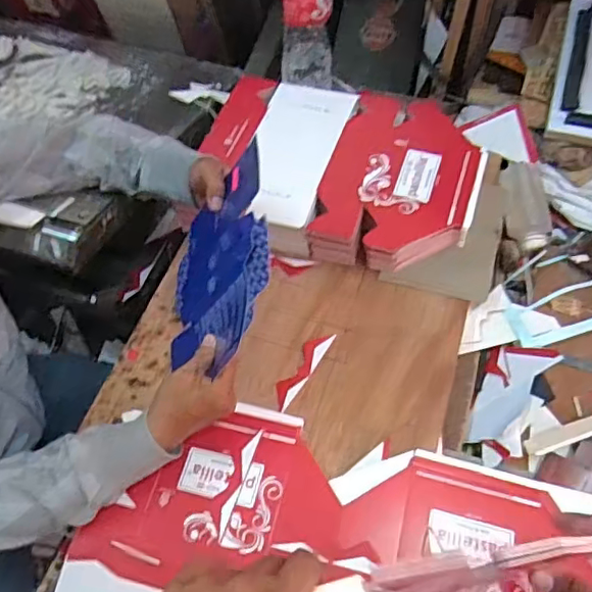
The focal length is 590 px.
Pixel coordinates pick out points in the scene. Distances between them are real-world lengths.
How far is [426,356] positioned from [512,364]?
0.106 meters

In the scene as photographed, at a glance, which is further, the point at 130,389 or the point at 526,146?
the point at 526,146

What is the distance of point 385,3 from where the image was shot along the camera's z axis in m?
1.208

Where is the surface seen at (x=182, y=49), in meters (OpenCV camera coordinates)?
(-0.247, -0.535, 1.273)

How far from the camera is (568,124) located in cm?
87.6

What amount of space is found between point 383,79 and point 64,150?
0.743 m

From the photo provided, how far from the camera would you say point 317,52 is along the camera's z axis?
40.43 inches

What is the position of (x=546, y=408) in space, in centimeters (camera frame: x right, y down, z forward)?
(29.4, 13.2, 68.9)

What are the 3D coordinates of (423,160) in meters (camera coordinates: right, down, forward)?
(0.176, -0.187, 0.813)

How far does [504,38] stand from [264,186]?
2.010 feet

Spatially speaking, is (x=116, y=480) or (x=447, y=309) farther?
(x=447, y=309)

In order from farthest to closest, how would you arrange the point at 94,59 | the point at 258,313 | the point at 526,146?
1. the point at 94,59
2. the point at 526,146
3. the point at 258,313

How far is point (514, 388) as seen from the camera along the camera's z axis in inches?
27.43

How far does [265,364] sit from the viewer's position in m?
0.735

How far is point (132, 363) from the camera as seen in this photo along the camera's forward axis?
74.6 cm

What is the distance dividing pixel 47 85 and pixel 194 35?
1.107 ft

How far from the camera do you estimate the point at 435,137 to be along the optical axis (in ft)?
2.795

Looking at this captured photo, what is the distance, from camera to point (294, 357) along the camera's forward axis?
73.9 centimetres

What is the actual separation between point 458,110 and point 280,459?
71.8 centimetres

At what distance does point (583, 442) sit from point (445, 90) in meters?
0.661

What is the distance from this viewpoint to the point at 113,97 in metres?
1.034

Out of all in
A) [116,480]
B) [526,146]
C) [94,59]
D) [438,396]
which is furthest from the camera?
[94,59]

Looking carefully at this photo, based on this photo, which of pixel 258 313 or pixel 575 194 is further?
pixel 575 194
